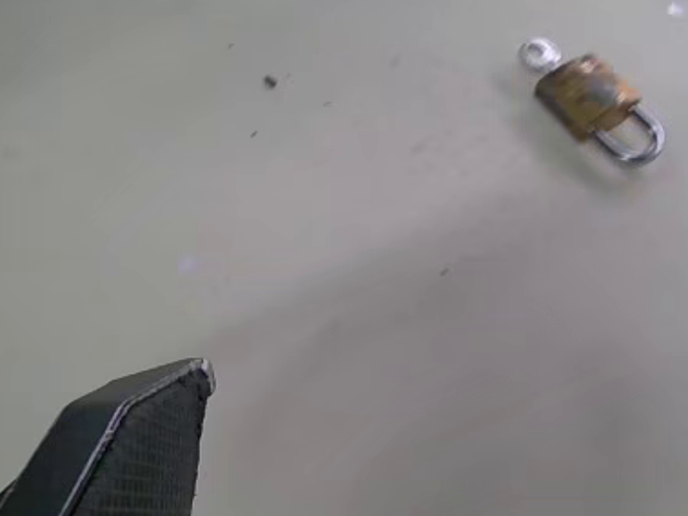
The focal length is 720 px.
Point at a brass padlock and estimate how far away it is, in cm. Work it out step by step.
Position in the image: (581, 89)
Edges: (565, 126), (616, 74)
Size in pixels = sqrt((616 - 565)^2 + (126 - 74)^2) = 73 px
Physical size ≈ 2.0 cm
Depth = focal length * physical size / size in pixels = 720 * 2.0 / 73 = 19.7 cm
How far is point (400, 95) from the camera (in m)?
0.203
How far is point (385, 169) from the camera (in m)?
0.192
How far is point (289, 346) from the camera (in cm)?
16.4
